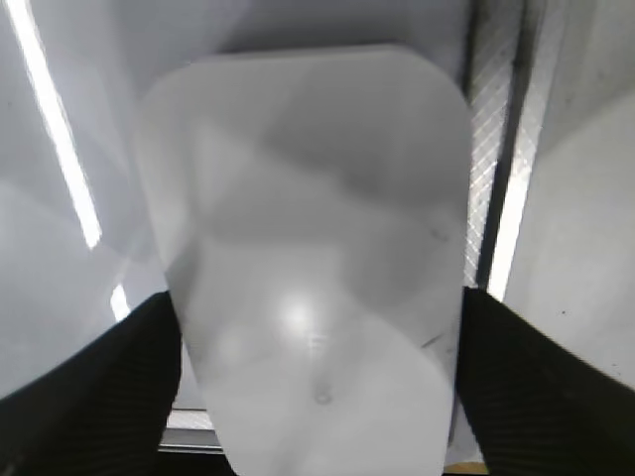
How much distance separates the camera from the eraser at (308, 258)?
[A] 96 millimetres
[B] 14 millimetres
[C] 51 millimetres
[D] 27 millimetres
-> [A]
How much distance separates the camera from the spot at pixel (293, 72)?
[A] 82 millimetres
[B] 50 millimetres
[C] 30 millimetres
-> [A]
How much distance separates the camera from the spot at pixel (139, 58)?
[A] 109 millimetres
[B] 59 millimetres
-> [A]
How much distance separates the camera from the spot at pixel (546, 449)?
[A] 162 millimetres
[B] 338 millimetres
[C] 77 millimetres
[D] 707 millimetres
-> [C]
